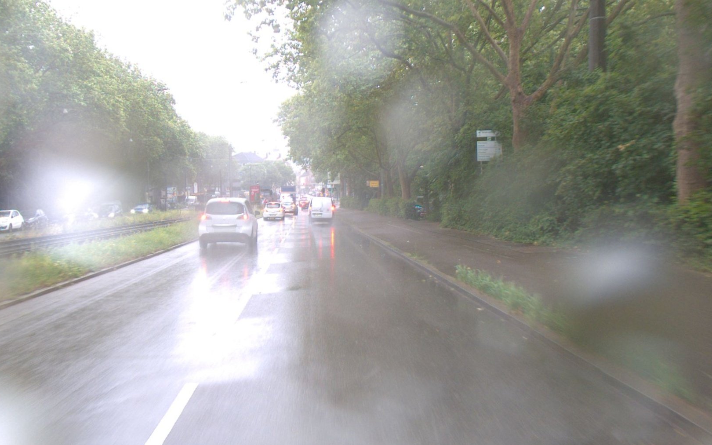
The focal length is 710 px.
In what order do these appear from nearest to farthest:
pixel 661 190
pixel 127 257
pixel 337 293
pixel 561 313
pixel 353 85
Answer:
pixel 561 313
pixel 337 293
pixel 661 190
pixel 127 257
pixel 353 85

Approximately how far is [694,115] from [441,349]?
29.5 feet

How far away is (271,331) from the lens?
8415 mm

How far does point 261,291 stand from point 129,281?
3.25 m

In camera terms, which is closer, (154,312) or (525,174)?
(154,312)

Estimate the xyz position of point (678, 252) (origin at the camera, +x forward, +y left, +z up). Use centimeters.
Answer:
(1348, -605, -53)

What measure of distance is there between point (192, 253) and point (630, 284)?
1363 cm

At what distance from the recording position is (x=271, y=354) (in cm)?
719

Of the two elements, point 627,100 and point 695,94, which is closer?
point 695,94

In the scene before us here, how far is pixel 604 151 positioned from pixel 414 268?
4.89 m

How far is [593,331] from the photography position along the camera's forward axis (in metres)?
7.15

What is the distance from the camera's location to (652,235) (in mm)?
14495

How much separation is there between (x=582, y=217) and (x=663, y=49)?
5102mm

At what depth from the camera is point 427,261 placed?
56.1ft

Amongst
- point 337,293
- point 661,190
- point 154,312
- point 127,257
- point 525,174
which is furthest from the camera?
point 525,174

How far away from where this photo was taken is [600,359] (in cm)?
666

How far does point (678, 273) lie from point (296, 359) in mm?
8309

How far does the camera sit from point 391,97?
179 feet

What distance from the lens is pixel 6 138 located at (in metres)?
55.5

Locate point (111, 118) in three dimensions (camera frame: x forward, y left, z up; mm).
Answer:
(61541, 21383, 8637)

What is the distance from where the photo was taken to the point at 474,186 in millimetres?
30574

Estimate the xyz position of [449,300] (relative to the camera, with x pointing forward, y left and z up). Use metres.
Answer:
(11.30, -1.47, -1.18)

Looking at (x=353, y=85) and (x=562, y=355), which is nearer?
(x=562, y=355)
